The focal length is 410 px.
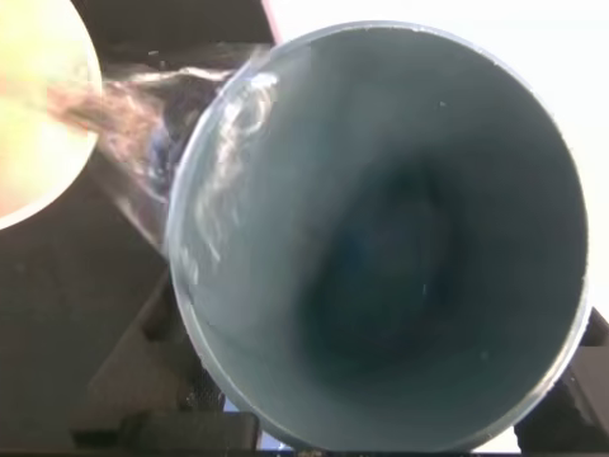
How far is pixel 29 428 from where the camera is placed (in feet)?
0.796

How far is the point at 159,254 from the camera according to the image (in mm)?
284

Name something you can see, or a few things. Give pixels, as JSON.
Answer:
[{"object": "teal cup", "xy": [383, 241]}]

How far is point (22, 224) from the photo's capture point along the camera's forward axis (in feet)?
0.704

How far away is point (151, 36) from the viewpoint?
24.6cm

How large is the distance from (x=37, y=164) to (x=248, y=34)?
0.687 feet

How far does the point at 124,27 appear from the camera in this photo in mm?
233

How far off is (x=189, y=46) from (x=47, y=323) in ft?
0.607

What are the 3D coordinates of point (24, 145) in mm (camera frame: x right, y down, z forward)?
(-96, -29, 146)

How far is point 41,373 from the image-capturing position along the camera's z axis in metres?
0.239

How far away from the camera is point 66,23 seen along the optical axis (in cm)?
13.2

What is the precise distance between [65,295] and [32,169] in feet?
0.415

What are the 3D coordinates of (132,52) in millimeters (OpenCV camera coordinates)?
(-97, -100, 240)

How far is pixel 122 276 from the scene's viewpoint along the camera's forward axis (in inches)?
10.46

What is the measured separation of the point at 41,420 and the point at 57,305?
7.1cm
